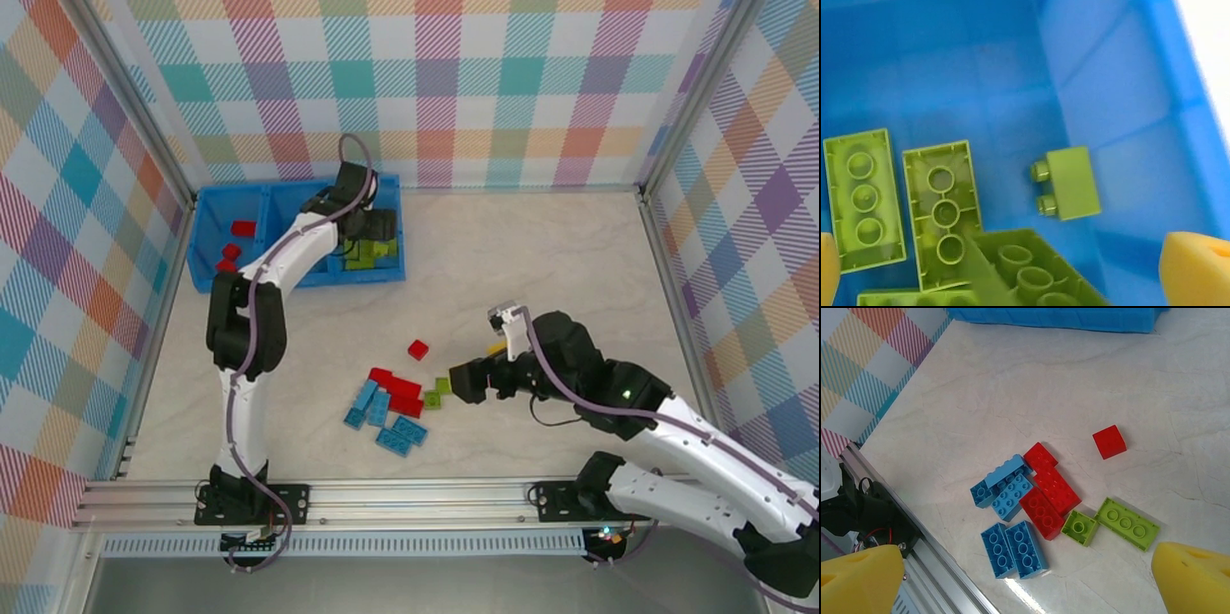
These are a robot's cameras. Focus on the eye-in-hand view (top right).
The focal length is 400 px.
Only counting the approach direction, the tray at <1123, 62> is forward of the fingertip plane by 65mm.
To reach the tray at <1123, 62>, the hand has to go right.
